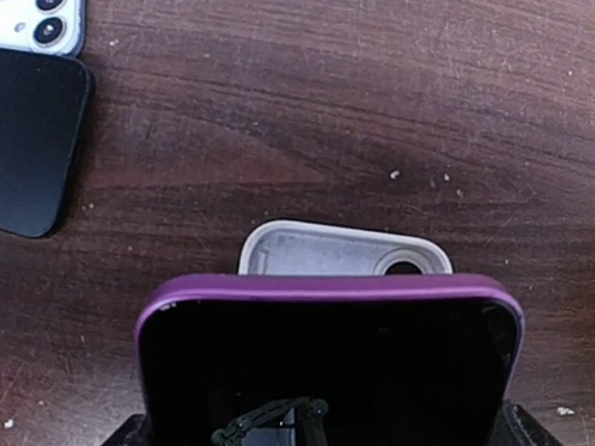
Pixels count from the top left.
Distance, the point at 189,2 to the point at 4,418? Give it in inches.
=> My estimate is 7.4in.
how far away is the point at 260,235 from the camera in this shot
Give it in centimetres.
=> I'd estimate 17.2cm.
